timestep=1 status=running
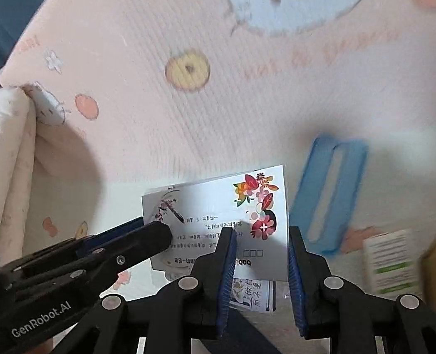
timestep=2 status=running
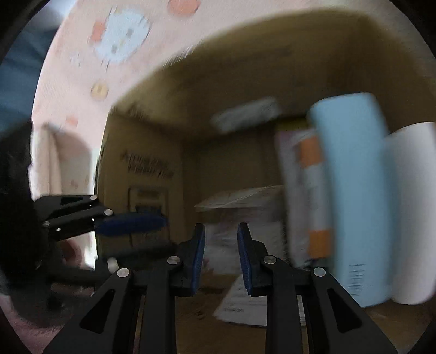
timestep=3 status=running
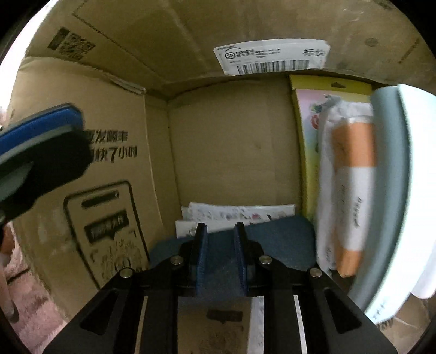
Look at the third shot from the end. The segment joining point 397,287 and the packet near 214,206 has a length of 191mm.
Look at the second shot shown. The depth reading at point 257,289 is 63mm.
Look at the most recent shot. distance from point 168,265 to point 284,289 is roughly 53mm
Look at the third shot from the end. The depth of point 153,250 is 163mm.
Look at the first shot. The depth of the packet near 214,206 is 149mm.
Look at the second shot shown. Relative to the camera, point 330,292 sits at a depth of 48mm.
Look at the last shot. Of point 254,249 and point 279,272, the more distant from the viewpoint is point 254,249.
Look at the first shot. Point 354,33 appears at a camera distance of 244mm.
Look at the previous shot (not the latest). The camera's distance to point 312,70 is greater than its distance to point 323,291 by 55mm.
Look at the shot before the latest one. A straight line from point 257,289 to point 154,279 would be 46mm long.
